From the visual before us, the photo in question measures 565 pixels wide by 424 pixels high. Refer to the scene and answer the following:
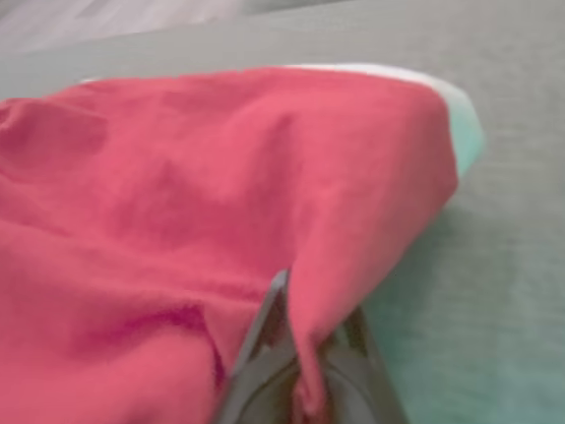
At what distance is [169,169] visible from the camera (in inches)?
4.71

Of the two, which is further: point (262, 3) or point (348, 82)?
point (262, 3)

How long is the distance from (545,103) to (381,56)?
0.076m

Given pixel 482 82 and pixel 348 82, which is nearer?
pixel 348 82

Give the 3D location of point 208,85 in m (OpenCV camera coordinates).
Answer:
(-0.019, -0.032, 0.131)

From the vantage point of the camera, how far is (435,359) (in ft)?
0.363

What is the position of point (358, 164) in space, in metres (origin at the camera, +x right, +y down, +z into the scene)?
(0.015, -0.009, 0.100)

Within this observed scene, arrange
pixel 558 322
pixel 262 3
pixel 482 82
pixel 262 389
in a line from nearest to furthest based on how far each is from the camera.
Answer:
pixel 262 389, pixel 558 322, pixel 482 82, pixel 262 3

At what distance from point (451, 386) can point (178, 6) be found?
1.580 metres

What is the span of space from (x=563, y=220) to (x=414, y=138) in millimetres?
56

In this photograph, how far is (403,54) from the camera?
0.215 meters

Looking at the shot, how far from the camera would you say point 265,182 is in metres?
0.110

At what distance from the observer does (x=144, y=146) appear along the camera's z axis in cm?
12.7

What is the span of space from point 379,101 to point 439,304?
0.168 ft

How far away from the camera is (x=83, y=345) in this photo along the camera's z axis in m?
0.110

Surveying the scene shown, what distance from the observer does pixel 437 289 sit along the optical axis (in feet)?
0.404

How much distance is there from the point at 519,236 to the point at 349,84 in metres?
0.060

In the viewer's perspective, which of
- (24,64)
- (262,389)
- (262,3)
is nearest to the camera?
(262,389)

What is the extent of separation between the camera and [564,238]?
124 millimetres

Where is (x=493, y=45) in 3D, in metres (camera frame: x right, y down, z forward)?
(0.085, -0.067, 0.202)

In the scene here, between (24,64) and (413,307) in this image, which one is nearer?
(413,307)

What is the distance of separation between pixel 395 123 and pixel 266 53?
16.2cm

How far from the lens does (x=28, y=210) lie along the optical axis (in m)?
0.128
